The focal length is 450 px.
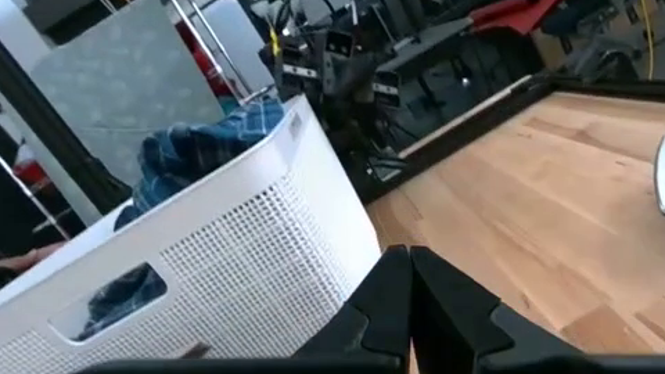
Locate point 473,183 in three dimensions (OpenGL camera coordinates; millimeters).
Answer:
(196, 5, -612)

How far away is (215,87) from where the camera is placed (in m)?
2.49

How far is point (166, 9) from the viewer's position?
236.9 centimetres

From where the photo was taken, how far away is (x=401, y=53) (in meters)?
1.23

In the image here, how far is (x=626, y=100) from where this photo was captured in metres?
0.56

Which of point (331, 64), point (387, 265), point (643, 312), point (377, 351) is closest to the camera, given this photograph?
point (377, 351)

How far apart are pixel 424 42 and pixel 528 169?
29.87 inches

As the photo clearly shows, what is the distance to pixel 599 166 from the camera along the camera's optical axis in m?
0.46

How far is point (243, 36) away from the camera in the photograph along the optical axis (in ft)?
10.16

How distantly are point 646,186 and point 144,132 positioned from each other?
7.942 feet

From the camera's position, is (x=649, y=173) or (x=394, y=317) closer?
(x=394, y=317)

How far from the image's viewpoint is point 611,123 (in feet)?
1.74

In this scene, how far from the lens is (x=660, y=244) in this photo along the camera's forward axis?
1.058 ft

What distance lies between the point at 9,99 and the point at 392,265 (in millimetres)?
797

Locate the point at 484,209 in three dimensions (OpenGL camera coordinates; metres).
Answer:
(0.182, -0.027, -0.527)

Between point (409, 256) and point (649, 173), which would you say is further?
point (649, 173)

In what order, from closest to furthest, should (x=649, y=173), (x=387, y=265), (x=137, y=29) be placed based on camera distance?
(x=387, y=265)
(x=649, y=173)
(x=137, y=29)

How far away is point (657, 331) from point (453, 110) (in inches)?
131.62

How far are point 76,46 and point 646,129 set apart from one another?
2.56 metres

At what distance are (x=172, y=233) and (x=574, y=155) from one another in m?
0.46

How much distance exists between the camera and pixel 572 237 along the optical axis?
1.277 ft

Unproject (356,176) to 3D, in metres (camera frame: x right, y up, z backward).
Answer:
(0.043, 0.018, -0.778)

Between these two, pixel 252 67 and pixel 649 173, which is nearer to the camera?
pixel 649 173
